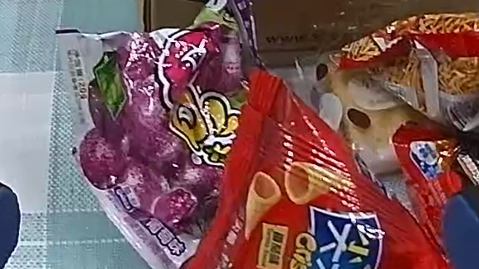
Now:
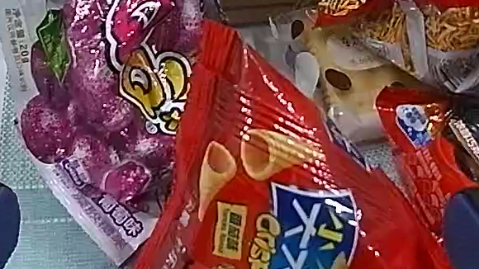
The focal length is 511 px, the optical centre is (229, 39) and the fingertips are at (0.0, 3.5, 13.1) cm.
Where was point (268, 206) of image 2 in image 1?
[306, 226]
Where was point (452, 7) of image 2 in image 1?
[462, 57]
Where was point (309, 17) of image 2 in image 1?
[332, 61]
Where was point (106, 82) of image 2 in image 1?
[159, 118]
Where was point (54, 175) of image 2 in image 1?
[107, 200]
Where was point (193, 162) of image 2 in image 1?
[240, 189]
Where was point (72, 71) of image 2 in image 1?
[127, 108]
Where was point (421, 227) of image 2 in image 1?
[432, 248]
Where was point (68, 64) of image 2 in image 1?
[123, 101]
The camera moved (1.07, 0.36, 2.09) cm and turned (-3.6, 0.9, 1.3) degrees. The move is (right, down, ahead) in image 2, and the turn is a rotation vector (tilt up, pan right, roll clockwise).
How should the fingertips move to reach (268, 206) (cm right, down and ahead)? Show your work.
Match in image 1: (306, 226)
Lens distortion: too large to triangulate
Depth ~ 10.8 cm
Right of the camera ~ 0.9 cm
Down from the camera ~ 3.7 cm
Offset = (right, down, depth) - fingertips = (0.9, 3.7, 10.8) - (0.0, 3.5, 13.1) = (0.9, 0.2, -2.3) cm
Is that point where the fingertips would close? yes
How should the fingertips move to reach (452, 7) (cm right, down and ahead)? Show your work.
Match in image 1: (462, 57)
Lens distortion: too large to triangulate
Depth ~ 14.6 cm
Right of the camera ~ 6.9 cm
Down from the camera ~ -1.0 cm
Offset = (right, down, depth) - fingertips = (6.9, -1.0, 14.6) - (0.0, 3.5, 13.1) = (6.9, -4.5, 1.5) cm
Is that point where the fingertips would close? no
